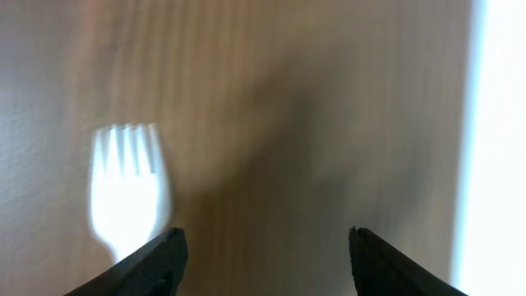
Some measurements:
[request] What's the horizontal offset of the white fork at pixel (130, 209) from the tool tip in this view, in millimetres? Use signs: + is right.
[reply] -64
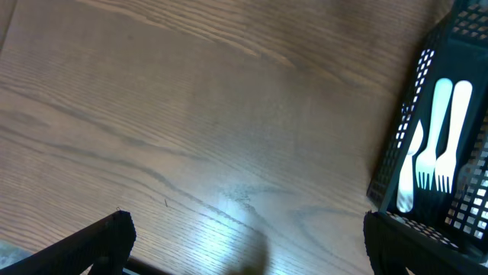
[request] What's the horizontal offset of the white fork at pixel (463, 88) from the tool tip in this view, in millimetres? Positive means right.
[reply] +310
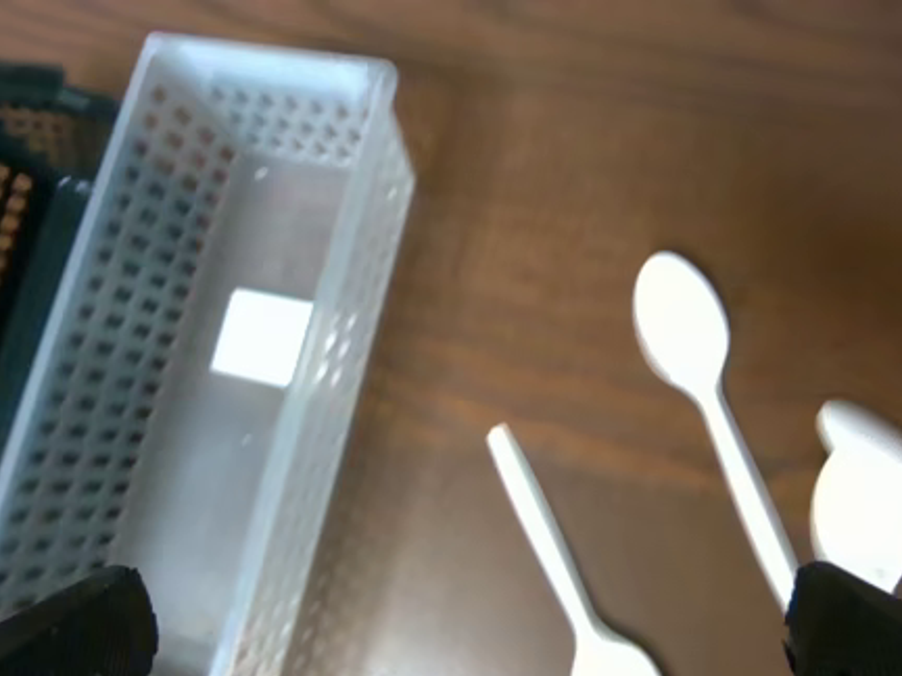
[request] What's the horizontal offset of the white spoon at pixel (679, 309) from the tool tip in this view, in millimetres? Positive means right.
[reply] +105
